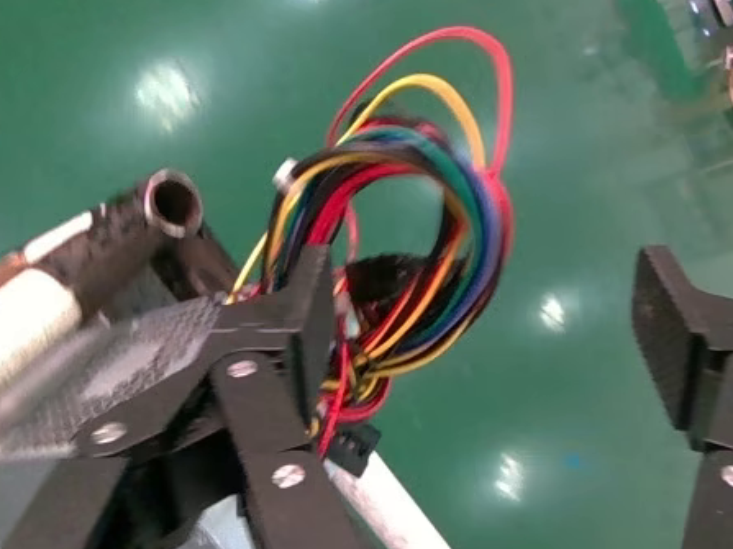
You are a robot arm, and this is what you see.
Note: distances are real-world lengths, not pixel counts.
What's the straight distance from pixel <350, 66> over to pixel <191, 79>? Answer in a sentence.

The distance from pixel <350, 66> to pixel <191, 79> is 0.52 meters.

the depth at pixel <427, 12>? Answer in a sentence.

Pixel <427, 12> is at a depth of 2.23 meters.

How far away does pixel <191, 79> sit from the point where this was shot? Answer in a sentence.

The camera sees pixel <191, 79> at a depth of 1.52 meters.

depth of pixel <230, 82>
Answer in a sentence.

In camera coordinates, pixel <230, 82> has a depth of 1.59 meters.

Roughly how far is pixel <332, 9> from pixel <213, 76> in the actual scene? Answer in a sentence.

Pixel <213, 76> lies at a distance from pixel <332, 9> of about 0.49 meters.

